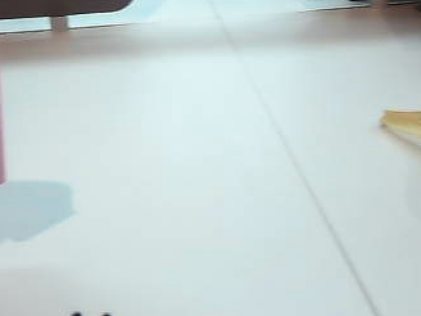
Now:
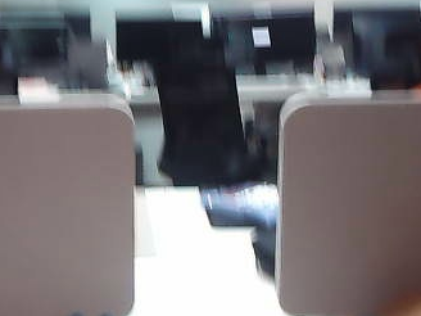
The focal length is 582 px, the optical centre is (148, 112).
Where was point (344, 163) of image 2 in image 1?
out of view
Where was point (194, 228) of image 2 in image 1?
out of view
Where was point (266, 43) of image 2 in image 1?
out of view
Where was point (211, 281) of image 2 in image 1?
out of view
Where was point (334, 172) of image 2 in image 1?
out of view
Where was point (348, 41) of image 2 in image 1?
out of view
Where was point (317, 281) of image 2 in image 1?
out of view
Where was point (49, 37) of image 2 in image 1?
out of view
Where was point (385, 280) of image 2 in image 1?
out of view
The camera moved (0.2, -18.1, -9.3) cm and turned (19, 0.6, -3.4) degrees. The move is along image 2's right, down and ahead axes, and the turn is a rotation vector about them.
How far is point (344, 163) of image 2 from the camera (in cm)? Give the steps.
Same point in image 1: out of view, so can't triangulate
Depth ≈ 78.7 cm
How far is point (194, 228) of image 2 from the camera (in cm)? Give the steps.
Same point in image 1: out of view, so can't triangulate
Depth ≈ 127.7 cm
